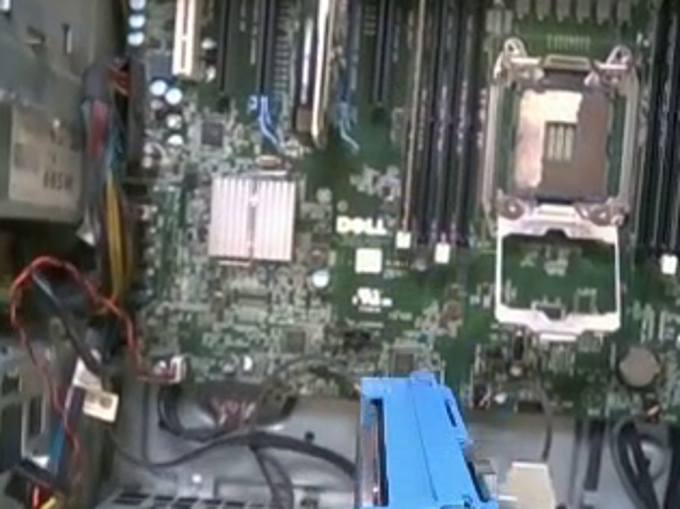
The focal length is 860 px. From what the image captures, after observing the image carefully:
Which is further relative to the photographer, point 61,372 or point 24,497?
point 61,372

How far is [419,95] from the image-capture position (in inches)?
17.79

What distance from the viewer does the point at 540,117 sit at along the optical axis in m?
0.450

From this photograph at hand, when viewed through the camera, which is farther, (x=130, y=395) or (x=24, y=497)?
(x=130, y=395)

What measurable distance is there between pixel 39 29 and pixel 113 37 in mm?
82

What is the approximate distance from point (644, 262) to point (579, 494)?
13.4 centimetres

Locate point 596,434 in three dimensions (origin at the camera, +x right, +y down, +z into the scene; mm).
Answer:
(142, 99, 460)

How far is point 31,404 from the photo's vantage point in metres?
0.379

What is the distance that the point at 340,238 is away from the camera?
45.7cm

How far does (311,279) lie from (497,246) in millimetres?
99

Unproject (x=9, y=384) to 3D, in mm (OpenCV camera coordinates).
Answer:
(-140, 55, 360)

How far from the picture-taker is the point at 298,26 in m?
0.459

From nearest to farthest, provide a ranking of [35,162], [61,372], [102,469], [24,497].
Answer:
[24,497]
[35,162]
[61,372]
[102,469]

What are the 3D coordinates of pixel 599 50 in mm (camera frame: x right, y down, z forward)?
(134, -105, 449)

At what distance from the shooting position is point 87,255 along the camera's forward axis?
0.458 meters

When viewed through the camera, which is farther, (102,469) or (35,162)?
(102,469)

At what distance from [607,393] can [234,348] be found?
20.2 cm

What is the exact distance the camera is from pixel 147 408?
469 millimetres

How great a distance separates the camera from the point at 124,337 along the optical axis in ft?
1.432

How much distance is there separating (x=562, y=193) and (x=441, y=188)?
2.49 inches

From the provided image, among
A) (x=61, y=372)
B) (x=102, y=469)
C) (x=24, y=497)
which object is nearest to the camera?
(x=24, y=497)

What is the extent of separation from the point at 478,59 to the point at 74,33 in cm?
20.0

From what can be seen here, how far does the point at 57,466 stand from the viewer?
15.30 inches
